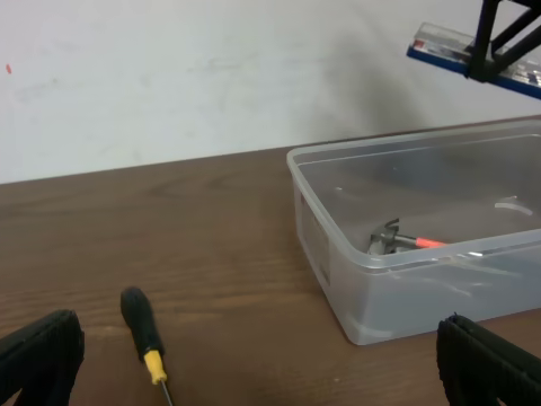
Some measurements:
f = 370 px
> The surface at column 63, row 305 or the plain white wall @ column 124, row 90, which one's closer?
The surface at column 63, row 305.
